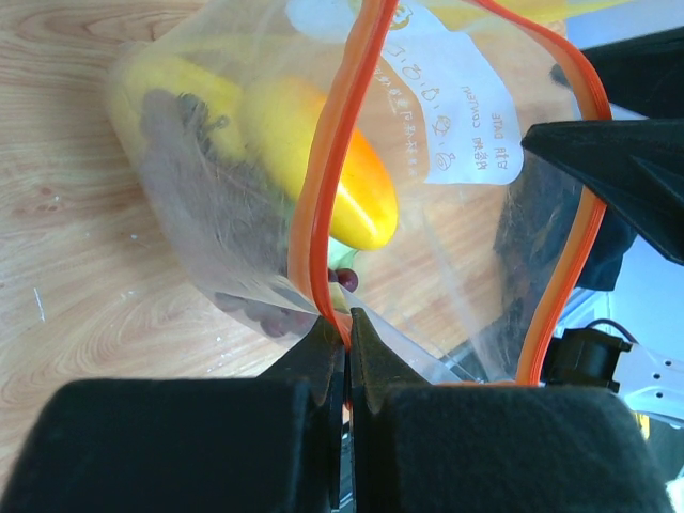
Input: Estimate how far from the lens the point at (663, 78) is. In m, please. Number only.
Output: 0.155
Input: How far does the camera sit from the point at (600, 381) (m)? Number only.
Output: 0.453
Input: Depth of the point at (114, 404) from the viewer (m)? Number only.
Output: 0.034
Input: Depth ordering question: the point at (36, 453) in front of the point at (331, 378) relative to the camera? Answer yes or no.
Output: Yes.
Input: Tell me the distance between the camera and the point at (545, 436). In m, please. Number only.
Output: 0.032
